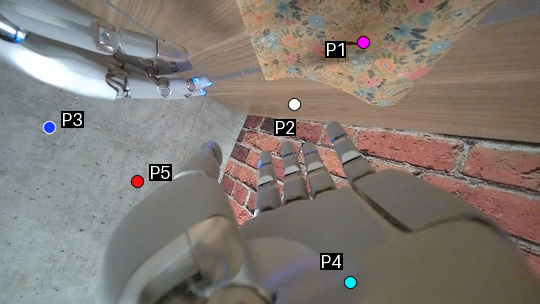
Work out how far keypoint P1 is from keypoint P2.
31.7 cm.
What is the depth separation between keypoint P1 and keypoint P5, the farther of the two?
50.3 cm.
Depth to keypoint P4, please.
5.0 cm.
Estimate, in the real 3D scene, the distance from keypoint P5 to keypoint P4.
83.0 cm.
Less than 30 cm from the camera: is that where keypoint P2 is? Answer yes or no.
No.
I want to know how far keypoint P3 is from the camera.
54.2 cm.
